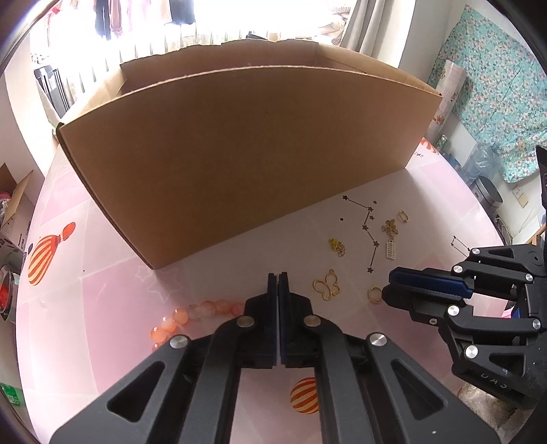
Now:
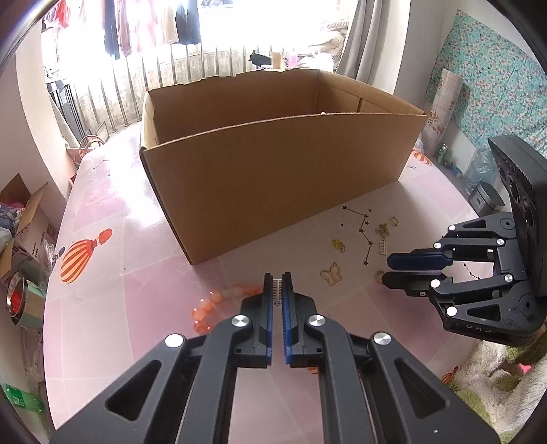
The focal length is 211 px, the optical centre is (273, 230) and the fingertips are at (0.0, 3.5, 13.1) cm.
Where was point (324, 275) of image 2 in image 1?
[318, 287]
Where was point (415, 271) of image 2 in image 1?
[429, 290]
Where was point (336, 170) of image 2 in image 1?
[336, 150]
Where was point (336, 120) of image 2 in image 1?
[342, 82]
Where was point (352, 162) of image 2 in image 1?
[357, 141]
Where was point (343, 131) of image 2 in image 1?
[350, 100]
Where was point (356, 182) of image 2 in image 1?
[360, 168]
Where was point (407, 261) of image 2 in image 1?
[418, 281]
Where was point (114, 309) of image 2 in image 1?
[74, 320]
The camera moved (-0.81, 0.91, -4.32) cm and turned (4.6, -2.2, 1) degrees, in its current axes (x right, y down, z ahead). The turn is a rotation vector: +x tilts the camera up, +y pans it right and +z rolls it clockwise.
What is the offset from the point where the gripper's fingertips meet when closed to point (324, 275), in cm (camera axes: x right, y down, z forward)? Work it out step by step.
Match in image 1: (318, 287)
Lens distortion: small
Without the rotation = (318, 287) rotated by (-4.6, 2.2, -1) degrees = (329, 305)
Parallax in y = 305 - 275 = 30 px
Pixels from centre = 305 - 230 = 75 px
Depth = (focal length × move down - pixels from centre × move ahead) / parallax = (211 × 0.91 - 75 × (-4.32)) / 30 = (192.01 - (-324)) / 30 = 516.01 / 30 = 17.2 cm
Right of the camera ≈ 4.3 cm
Down from the camera ≈ 3.8 cm
Offset = (right, down, depth) - fingertips = (4.3, 3.8, 17.2) - (0.0, 3.5, 13.1) = (4.3, 0.3, 4.1) cm
Between the fingers? no
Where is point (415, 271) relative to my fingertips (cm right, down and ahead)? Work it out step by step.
Match in image 1: (429, 290)
Lens distortion: too large to triangulate
Depth ≈ 13.9 cm
Right of the camera ≈ 11.4 cm
Down from the camera ≈ 3.3 cm
Offset = (right, down, depth) - fingertips = (11.4, 3.3, 13.9) - (0.0, 3.5, 13.1) = (11.4, -0.2, 0.8) cm
Between the fingers? no
